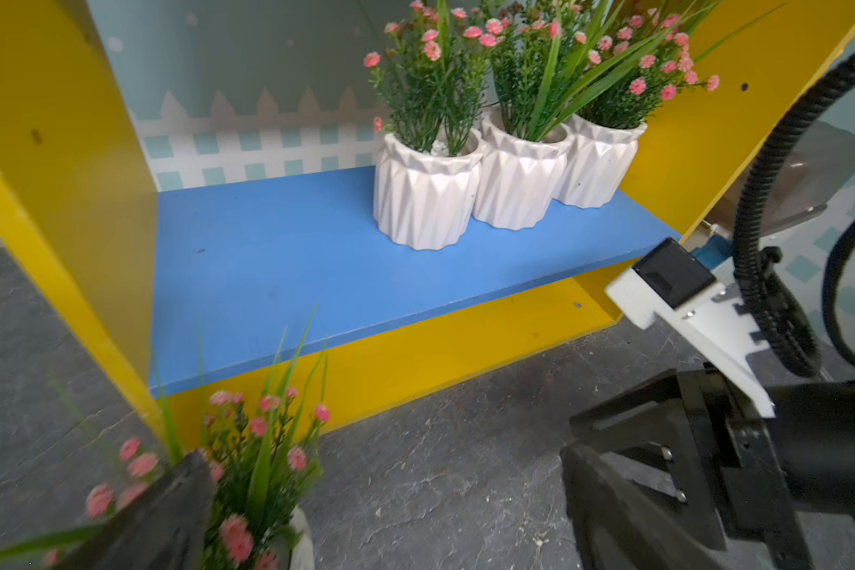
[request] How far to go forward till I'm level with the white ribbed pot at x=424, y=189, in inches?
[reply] About 8.3 in, forward only.
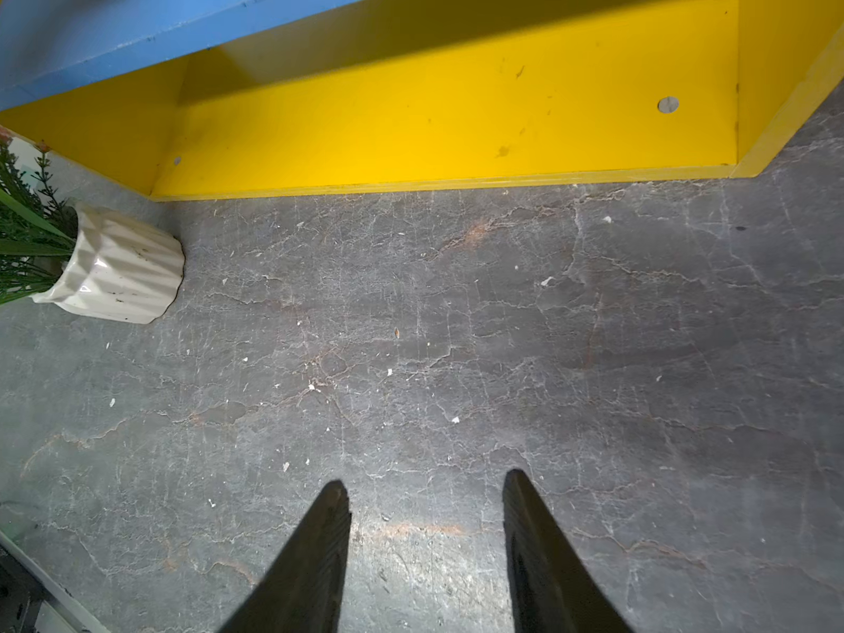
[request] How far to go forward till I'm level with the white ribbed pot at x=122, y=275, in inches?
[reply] About 8.4 in, forward only.
